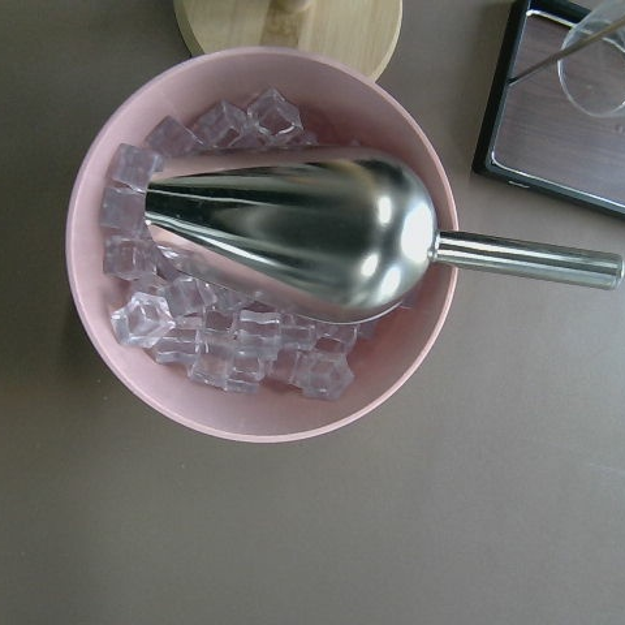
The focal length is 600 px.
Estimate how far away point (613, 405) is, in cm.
46.0
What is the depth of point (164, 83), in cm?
29.7
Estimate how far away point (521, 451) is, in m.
0.445
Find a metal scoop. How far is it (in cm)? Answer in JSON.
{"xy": [326, 233], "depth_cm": 29.2}
